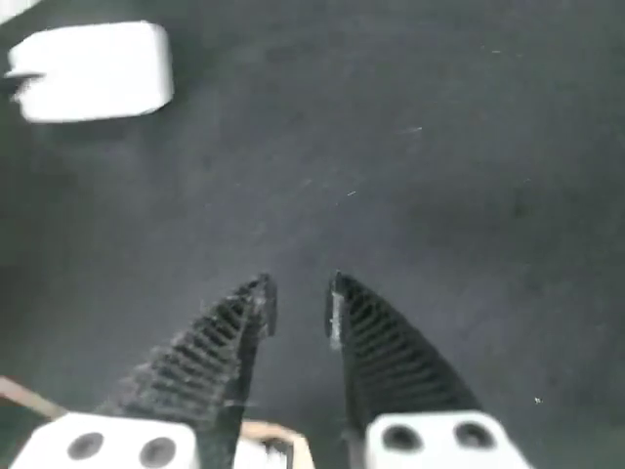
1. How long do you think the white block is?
It's 0.060 m long.
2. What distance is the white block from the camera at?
Approximately 0.183 m.
